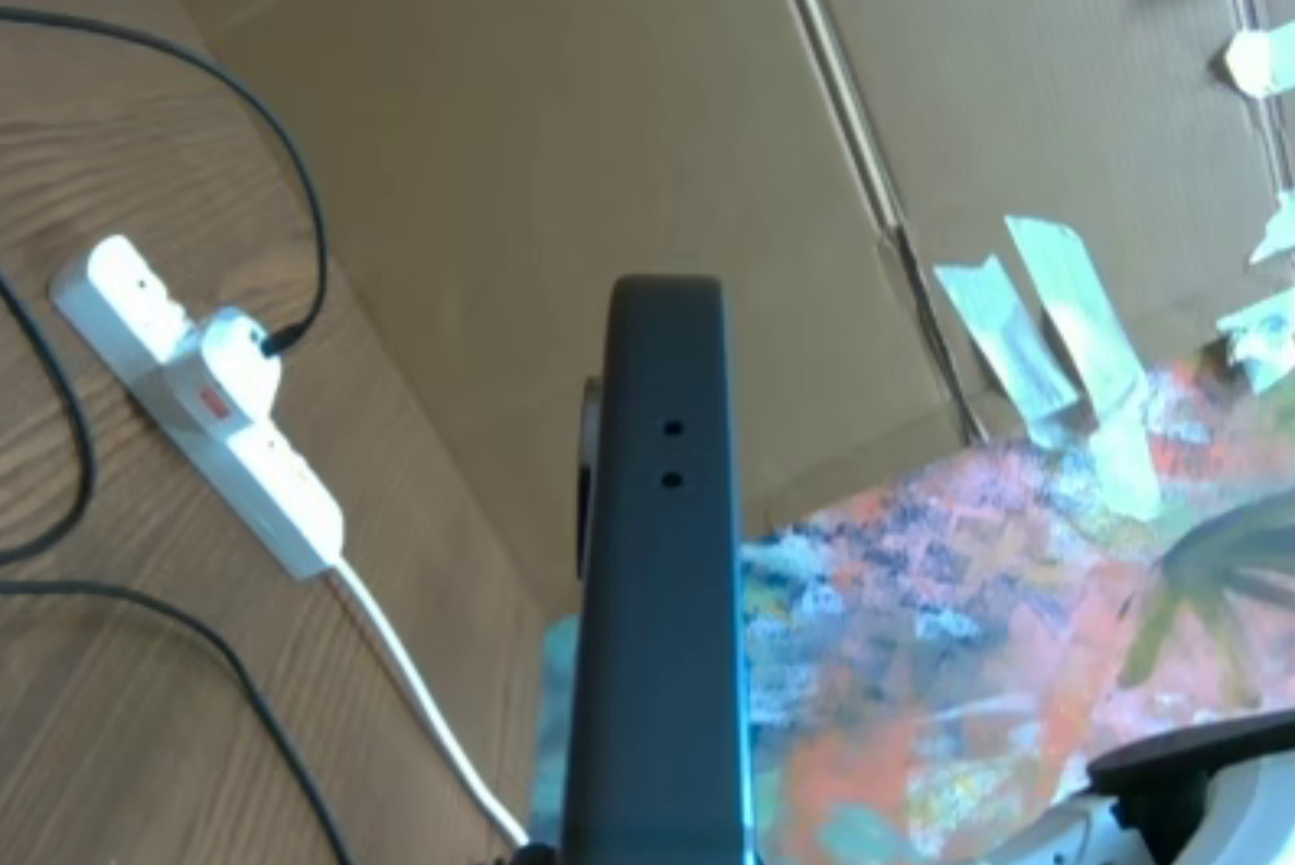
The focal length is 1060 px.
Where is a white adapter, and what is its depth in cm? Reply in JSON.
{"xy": [194, 370], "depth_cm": 51.2}
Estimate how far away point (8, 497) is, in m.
0.414
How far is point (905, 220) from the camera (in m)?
0.904
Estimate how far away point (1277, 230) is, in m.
0.913
